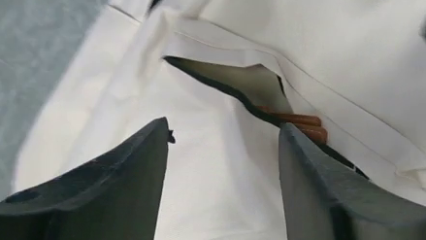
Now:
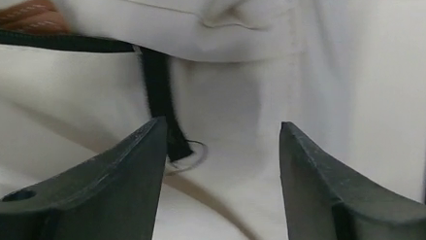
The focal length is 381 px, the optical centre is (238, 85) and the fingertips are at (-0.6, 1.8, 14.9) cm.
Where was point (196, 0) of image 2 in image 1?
[397, 157]
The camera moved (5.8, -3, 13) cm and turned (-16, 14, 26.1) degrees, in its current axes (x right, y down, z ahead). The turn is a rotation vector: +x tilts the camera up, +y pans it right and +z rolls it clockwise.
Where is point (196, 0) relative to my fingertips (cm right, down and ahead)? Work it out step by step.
Same point in image 1: (397, 157)
Lens distortion: small
Corrected for the turn = (397, 157) rotated by (16, -14, -26.1) degrees = (290, -1)
Disparity in x = 290 - 196 = 94 px
Pixels from centre = 290 - 238 = 52 px
Depth = (focal length · move right - pixels from centre · move ahead) / disparity = (381 · 5.8 - 52 · 13) / 94 = (2209.8 - 676) / 94 = 1533.8 / 94 = 16.3 cm
Right of the camera = (x - centre x) · depth / focal length = (196 - 238) · 16.3 / 381 = -1.8 cm
Down from the camera = (y - centre y) · depth / focal length = (0 - 85) · 16.3 / 381 = -3.6 cm
From the fingertips = (right, down, depth) - fingertips = (-1.8, -3.6, 16.3) - (-0.6, 1.8, 14.9) = (-1.2, -5.4, 1.4) cm
Is that point where the fingertips would close? no
